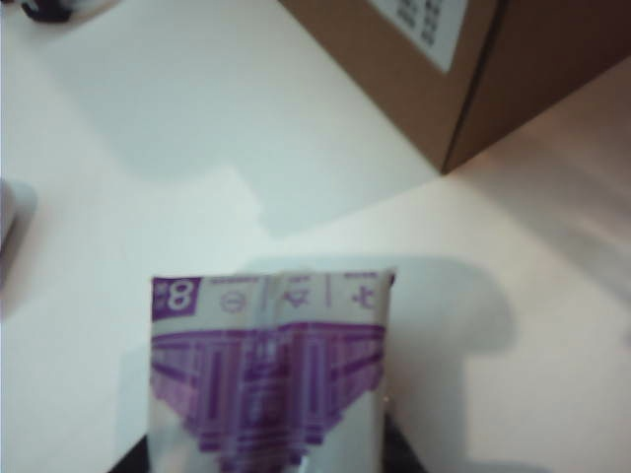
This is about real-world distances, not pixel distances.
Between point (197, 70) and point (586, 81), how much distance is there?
14.0cm

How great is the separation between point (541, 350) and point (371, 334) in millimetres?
70

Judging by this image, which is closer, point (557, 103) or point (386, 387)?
point (386, 387)

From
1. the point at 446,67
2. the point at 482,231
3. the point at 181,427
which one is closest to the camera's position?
the point at 181,427

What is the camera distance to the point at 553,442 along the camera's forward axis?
0.376 ft

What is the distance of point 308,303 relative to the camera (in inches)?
3.15

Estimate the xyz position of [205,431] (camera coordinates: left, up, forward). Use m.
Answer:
(0.019, -0.032, 0.074)

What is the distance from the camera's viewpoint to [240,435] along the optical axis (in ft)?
0.243

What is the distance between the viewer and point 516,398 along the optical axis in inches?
4.69

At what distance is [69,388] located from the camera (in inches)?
4.94

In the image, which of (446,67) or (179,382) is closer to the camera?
(179,382)

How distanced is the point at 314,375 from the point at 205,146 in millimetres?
105

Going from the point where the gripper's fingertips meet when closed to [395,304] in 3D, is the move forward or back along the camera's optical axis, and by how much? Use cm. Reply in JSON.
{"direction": "forward", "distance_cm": 3.6}

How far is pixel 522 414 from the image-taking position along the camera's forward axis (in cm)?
11.8

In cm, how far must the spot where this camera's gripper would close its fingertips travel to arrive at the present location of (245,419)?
2.2

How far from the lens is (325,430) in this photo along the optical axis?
0.073 meters

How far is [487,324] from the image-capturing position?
12.7cm

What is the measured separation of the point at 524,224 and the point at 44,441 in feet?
0.492

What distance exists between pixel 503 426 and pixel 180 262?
0.102m

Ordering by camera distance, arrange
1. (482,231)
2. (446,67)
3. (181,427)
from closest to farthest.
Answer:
(181,427)
(446,67)
(482,231)

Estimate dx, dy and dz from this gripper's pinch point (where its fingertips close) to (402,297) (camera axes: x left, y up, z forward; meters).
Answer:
(-0.032, 0.020, 0.036)

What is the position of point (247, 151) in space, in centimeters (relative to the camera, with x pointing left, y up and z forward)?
(2.6, 3.0, 15.4)

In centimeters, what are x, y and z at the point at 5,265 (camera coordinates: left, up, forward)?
(10.0, -0.9, 14.1)

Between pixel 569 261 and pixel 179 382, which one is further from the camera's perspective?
pixel 569 261

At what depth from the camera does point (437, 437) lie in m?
0.116

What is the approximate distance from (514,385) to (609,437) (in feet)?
0.084

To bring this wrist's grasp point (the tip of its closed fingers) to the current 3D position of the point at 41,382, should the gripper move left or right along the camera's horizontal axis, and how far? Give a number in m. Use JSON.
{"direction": "left", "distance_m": 0.070}
